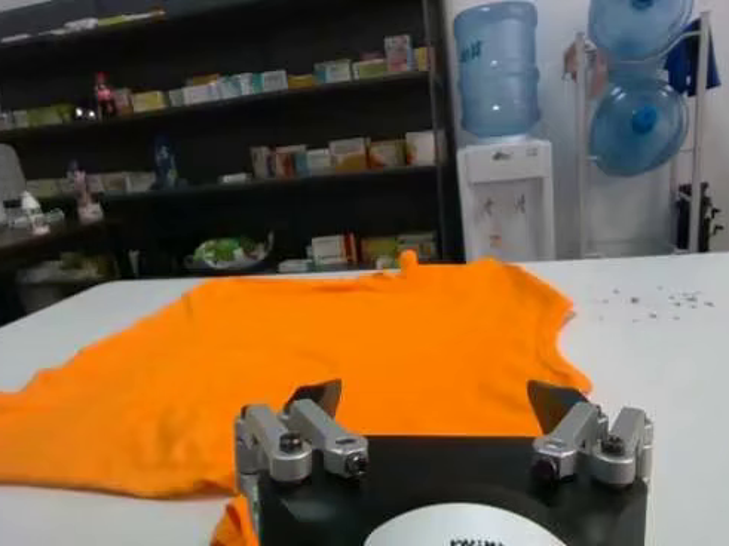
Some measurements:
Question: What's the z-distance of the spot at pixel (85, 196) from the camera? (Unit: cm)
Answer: From the viewpoint of this photo, the spot at pixel (85, 196) is 207.6 cm away.

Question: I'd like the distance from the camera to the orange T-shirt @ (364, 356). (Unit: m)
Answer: Seen from the camera, the orange T-shirt @ (364, 356) lies at a depth of 0.467 m.

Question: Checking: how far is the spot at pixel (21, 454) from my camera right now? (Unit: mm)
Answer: The depth of the spot at pixel (21, 454) is 394 mm.

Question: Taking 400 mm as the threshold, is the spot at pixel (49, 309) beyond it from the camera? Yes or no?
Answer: Yes

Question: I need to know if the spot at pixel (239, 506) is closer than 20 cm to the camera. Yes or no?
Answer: No

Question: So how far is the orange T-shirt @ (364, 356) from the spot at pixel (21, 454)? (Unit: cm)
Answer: The distance from the orange T-shirt @ (364, 356) to the spot at pixel (21, 454) is 27.6 cm.

